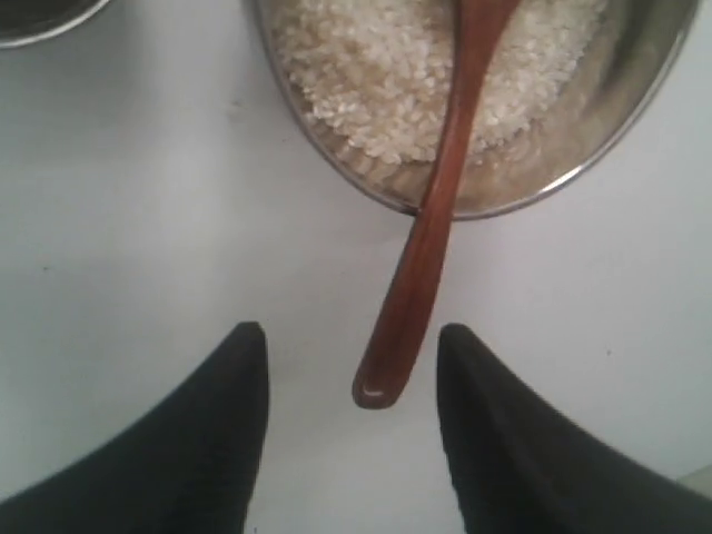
the camera and the slim dark-brown wooden spoon at (427,239) more than 0.23 meters apart?
a. Yes b. No
=> b
What margin of depth does the spot at (302,246) have over the off-white rice at (367,66)?
a. 0.037 meters b. 0.077 meters c. 0.017 meters d. 0.161 meters
=> b
How far from the camera would you say the spot at (595,30) is?
a. 0.859 meters b. 0.183 meters c. 0.397 meters
=> b
